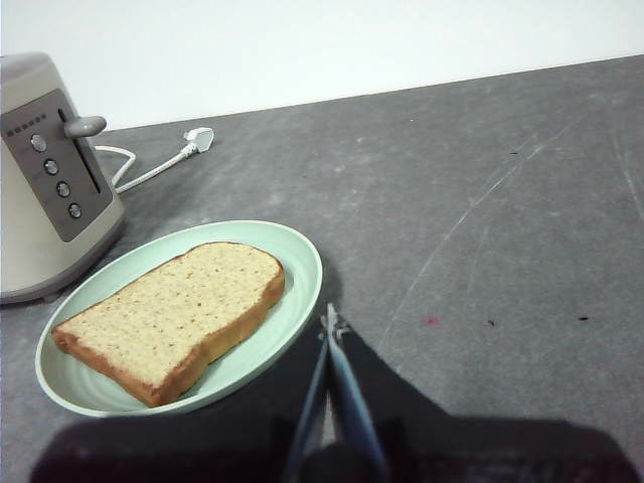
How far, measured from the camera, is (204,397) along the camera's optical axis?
0.820 feet

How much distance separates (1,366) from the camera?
0.339 metres

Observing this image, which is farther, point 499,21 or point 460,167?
point 499,21

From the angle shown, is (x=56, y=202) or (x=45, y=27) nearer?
(x=56, y=202)

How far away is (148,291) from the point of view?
345mm

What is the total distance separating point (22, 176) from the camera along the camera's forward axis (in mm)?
354

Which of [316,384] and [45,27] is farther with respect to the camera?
[45,27]

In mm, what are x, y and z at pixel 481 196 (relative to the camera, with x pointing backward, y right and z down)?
(-413, 138, -39)

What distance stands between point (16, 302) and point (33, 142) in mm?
149

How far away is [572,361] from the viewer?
25.4 centimetres

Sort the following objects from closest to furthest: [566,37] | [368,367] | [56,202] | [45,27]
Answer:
[368,367], [56,202], [566,37], [45,27]

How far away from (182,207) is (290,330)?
0.933 feet

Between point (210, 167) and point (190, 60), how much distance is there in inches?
10.19

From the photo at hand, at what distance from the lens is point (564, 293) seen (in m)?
0.296

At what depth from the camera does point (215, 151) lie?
2.153 ft

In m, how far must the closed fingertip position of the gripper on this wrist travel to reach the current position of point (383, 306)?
0.189

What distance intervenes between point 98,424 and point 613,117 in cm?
57.8

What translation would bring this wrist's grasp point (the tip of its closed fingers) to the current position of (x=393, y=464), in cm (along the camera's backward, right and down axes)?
(6.9, 0.9, 0.6)

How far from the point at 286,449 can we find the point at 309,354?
35 millimetres

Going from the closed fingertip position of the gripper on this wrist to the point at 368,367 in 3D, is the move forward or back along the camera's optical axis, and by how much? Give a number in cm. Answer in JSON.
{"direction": "back", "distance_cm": 3.6}

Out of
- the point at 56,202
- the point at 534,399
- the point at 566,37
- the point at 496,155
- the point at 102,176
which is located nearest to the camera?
the point at 534,399

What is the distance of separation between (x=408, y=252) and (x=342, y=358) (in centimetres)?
27.0

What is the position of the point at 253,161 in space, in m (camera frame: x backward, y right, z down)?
(-0.598, -0.102, -0.104)

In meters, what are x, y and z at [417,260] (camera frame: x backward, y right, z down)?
(-0.354, 0.068, 0.016)

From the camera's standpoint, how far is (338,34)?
69.8 cm

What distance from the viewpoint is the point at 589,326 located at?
27.1 centimetres

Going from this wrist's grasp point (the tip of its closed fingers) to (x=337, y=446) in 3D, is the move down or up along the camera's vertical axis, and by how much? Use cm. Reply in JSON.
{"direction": "down", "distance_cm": 2.5}
